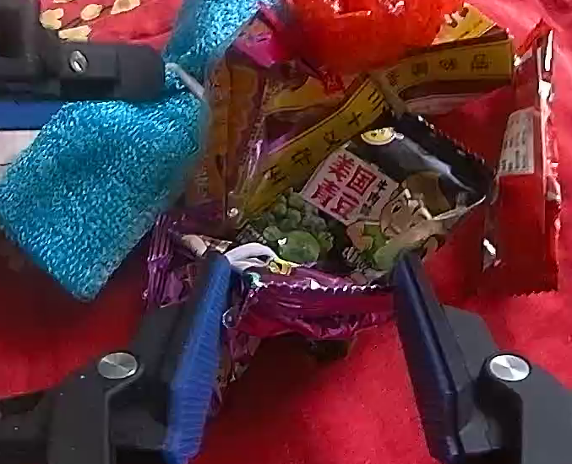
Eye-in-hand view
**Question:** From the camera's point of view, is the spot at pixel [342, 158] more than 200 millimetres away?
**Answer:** no

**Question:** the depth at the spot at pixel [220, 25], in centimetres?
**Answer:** 18.6 centimetres

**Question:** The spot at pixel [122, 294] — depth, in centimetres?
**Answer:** 16.9 centimetres

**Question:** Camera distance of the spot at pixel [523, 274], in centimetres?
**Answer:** 13.9 centimetres

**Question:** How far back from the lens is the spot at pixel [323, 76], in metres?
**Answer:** 0.163 metres

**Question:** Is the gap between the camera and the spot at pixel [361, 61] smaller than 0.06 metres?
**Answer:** no

